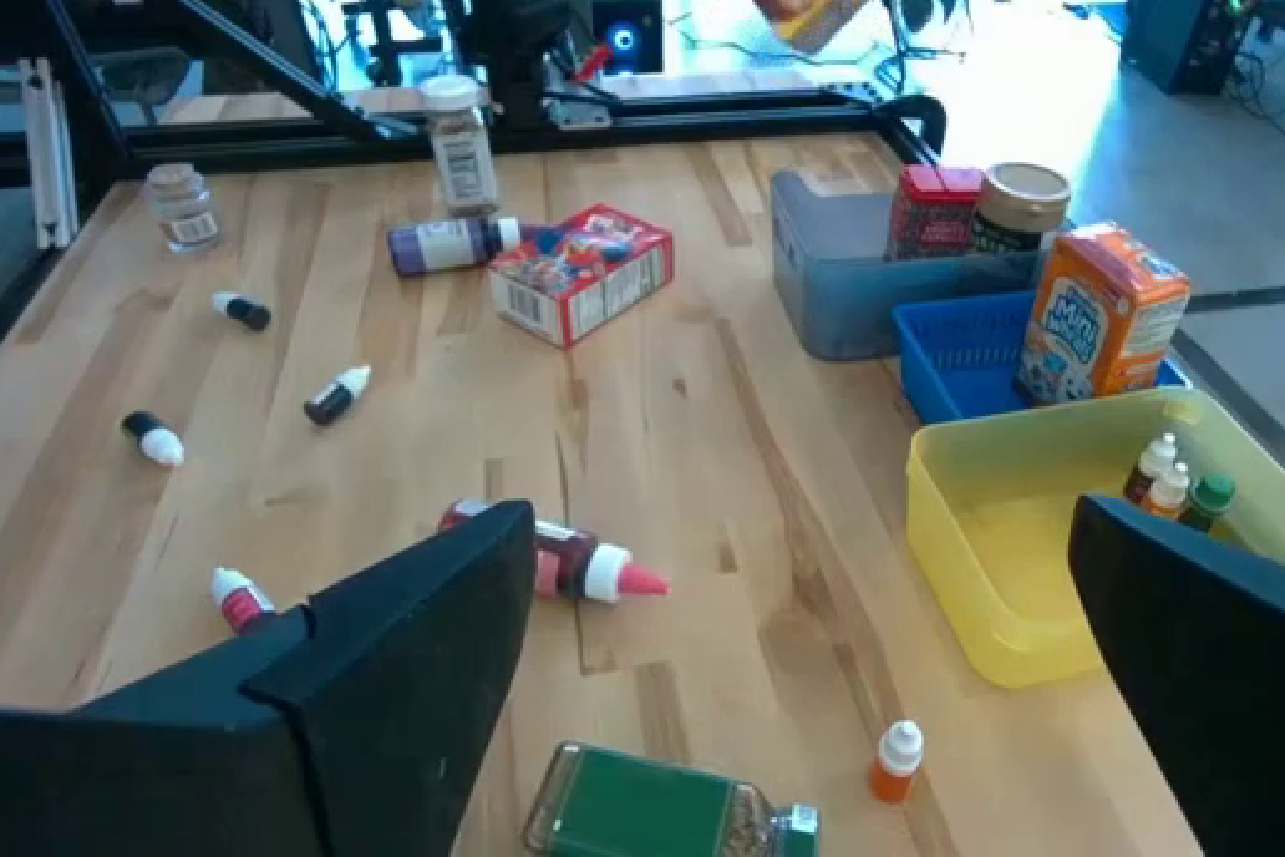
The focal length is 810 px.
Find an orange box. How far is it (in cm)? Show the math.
Location: (1114, 292)
Edge pixels: (1038, 297), (1167, 349)
Apparent span = sqrt((1167 - 1038)^2 + (349 - 297)^2) = 139 px
True span ≈ 7.9 cm
Depth = focal length * true span / apparent span = 810 * 7.9 / 139 = 46.0 cm
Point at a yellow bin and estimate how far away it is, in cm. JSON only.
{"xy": [1004, 469], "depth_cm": 45.4}
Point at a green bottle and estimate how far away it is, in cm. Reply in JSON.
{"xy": [1214, 492], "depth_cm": 40.6}
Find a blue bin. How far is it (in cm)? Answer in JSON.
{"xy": [960, 335], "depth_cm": 53.9}
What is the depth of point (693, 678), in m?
0.383
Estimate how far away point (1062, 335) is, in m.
0.485
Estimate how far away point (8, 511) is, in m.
0.435
